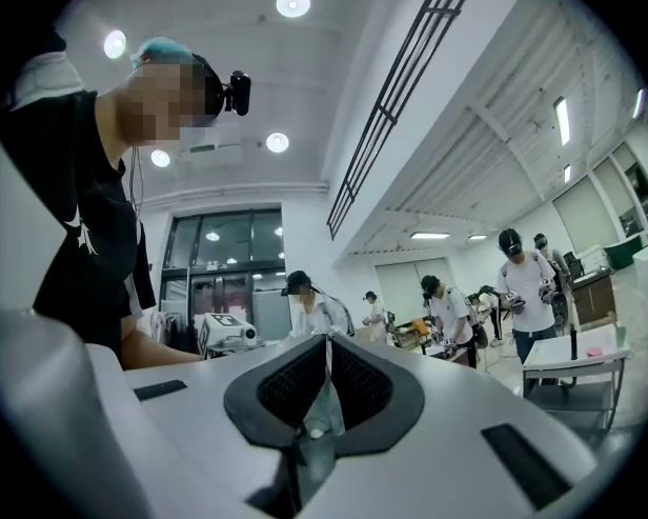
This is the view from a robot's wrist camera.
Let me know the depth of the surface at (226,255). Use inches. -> 148.8 in.
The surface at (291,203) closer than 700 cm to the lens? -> Yes.
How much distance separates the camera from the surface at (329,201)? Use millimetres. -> 4427 mm.
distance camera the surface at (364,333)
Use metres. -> 3.026 m.
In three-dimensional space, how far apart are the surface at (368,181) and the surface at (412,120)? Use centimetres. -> 102.3 cm.
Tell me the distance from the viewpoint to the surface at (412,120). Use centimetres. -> 109.9 cm.
